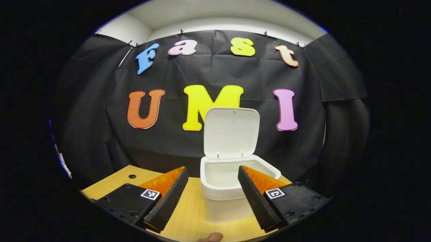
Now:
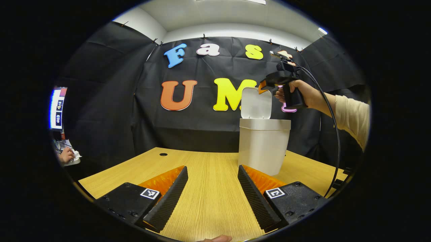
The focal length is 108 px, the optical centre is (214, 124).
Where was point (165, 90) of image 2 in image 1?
[131, 103]
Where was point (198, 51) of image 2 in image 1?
[170, 50]
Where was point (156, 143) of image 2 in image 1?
[130, 161]
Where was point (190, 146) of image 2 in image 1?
[160, 169]
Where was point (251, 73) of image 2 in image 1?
[237, 75]
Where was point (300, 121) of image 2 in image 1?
[300, 138]
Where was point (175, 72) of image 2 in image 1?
[143, 80]
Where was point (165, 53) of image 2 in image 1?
[137, 57]
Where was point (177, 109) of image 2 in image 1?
[143, 127]
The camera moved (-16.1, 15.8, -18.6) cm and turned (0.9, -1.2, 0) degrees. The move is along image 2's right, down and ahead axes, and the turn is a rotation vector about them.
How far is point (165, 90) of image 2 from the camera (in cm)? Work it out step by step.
Match in image 1: (131, 103)
Lens distortion: too large to triangulate
Depth by eye: about 76.9 cm
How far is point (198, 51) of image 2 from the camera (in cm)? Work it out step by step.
Match in image 1: (170, 50)
Lens distortion: too large to triangulate
Depth by eye: about 78.8 cm
